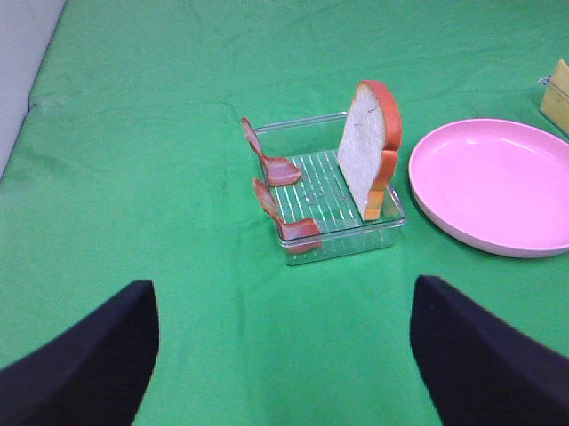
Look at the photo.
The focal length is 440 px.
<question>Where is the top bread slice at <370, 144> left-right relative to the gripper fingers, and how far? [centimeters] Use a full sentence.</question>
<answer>With respect to the gripper tips, the lateral displacement of the top bread slice at <370, 144> is 9.6 cm to the right.</answer>
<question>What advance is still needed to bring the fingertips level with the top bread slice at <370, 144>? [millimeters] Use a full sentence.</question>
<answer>Along where the gripper points, the separation between its tips and the top bread slice at <370, 144> is 343 mm.</answer>
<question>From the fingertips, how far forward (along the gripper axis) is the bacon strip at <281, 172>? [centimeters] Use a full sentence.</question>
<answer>The along-axis distance from the fingertips to the bacon strip at <281, 172> works out to 42.6 cm.</answer>
